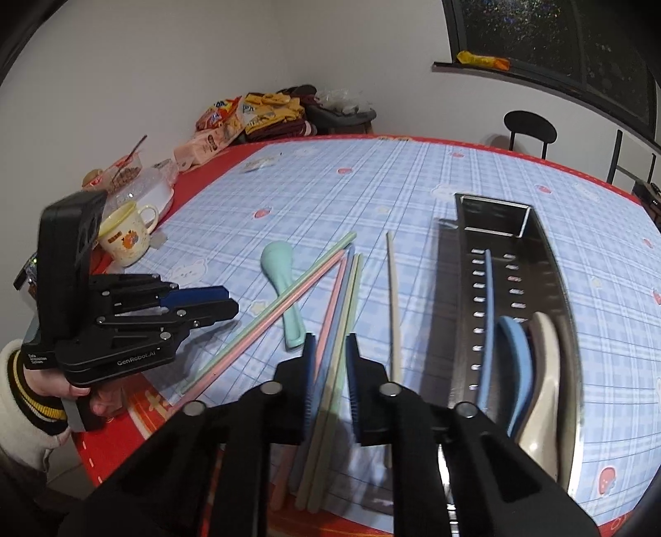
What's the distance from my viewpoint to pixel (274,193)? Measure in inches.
15.7 in

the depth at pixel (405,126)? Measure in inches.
42.3 in

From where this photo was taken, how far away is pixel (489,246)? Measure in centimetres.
23.2 cm

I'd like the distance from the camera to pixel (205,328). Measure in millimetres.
225 mm

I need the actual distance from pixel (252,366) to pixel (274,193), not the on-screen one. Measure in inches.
11.7 in

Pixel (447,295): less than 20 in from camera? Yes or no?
Yes

